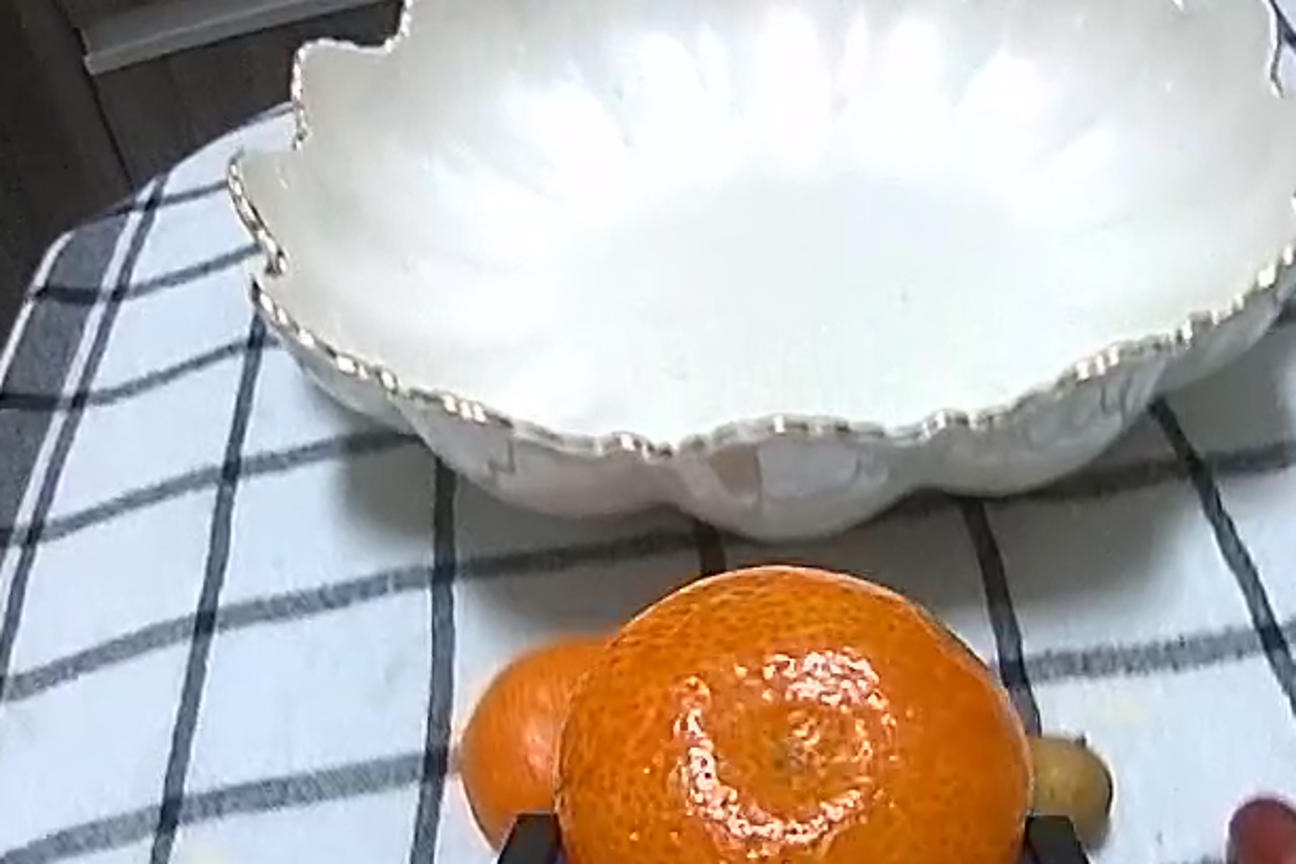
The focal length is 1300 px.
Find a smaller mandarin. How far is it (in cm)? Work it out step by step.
Pixel: (511, 750)
Edge pixels: (489, 840), (541, 644)
Span in pixels = √((541 − 489)² + (840 − 644)²) = 203 px
Real span ≈ 3.7 cm
Distance from the camera = focal length × real span / span in pixels = 1300 × 3.7 / 203 = 23.7 cm
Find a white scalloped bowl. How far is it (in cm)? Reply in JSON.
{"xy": [380, 183], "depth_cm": 35.4}
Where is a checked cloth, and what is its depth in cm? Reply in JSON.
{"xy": [299, 774], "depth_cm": 26.1}
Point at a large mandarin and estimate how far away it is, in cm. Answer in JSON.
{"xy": [786, 807], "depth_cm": 10.2}
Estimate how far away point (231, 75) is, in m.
0.76
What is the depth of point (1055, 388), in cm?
22.9
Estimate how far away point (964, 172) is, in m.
0.39
